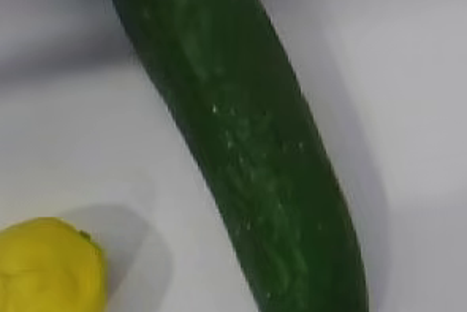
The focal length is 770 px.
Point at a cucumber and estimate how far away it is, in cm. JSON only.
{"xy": [200, 32], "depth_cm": 23.5}
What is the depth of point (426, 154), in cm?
30.1
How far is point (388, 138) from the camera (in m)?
0.298
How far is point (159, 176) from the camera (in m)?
0.278
